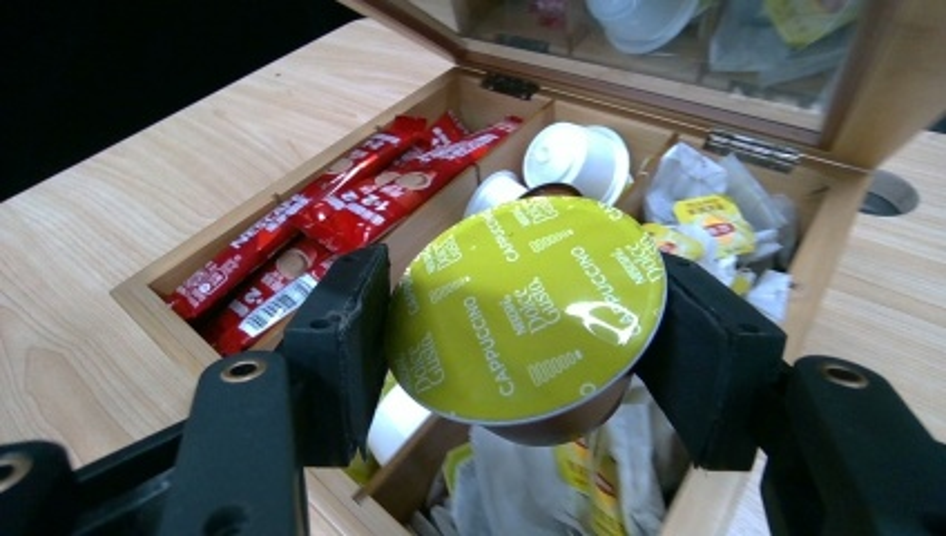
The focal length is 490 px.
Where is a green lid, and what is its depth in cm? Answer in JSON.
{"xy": [527, 311], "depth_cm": 7.4}
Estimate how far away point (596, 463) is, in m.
0.140
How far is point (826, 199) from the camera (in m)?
0.194
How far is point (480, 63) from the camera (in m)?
0.288
